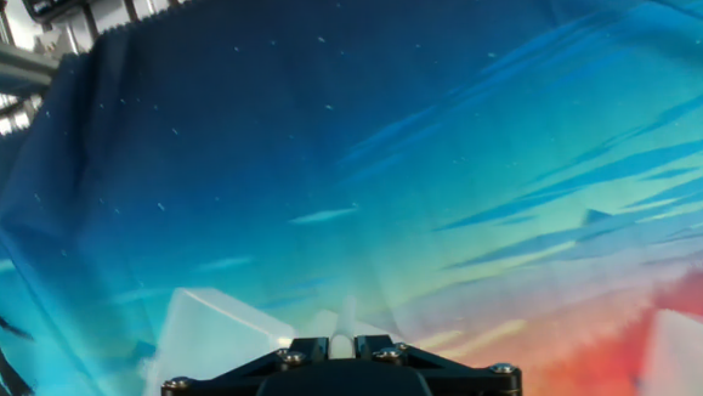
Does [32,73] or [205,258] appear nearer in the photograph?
[32,73]

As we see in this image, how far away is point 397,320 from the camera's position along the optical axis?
19.04 inches

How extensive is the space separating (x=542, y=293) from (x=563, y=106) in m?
0.161

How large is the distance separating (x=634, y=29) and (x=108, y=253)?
499mm

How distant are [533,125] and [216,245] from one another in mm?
298

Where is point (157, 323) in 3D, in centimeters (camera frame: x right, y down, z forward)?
(-17.8, 11.5, 50.2)

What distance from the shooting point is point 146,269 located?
501 mm

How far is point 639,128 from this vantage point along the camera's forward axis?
0.464 metres

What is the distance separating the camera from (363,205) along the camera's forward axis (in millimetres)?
485

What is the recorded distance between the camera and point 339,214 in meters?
0.487

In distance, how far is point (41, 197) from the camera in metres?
0.478

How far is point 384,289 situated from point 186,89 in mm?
253

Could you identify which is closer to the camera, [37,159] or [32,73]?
[32,73]

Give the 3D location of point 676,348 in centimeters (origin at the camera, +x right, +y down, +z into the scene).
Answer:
(27.3, 12.6, 46.2)

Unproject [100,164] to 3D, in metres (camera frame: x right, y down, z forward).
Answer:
(-0.230, -0.030, 0.501)

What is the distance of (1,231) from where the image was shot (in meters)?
0.474

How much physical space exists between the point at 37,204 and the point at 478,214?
384 millimetres

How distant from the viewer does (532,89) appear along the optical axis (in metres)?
0.471

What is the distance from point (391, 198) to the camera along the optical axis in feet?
1.584

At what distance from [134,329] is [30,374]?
108 millimetres
